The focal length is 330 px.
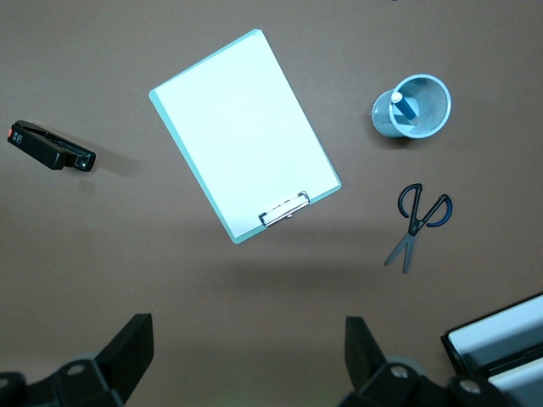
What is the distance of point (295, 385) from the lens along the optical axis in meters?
0.63

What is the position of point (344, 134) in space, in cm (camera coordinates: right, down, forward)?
(12.3, -12.3, 57.1)

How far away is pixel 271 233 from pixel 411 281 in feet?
0.89

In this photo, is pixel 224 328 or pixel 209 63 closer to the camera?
pixel 209 63

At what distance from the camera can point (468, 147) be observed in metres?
0.57

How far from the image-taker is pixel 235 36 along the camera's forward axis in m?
0.55

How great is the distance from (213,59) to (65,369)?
0.55 metres

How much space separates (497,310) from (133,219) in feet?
2.27

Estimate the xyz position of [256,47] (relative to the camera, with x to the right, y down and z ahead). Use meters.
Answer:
(-0.029, -0.268, 0.555)

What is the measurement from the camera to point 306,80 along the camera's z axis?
0.56 m

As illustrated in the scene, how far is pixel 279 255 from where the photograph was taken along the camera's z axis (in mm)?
602

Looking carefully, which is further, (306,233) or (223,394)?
(223,394)

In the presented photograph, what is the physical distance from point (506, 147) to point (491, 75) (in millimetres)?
125

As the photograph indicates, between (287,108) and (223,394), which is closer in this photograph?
(287,108)

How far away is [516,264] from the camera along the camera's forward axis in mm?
591

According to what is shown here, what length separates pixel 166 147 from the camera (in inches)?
22.92

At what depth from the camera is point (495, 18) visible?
53.9 cm

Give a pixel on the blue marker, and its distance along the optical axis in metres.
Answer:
(406, 109), 0.493 metres
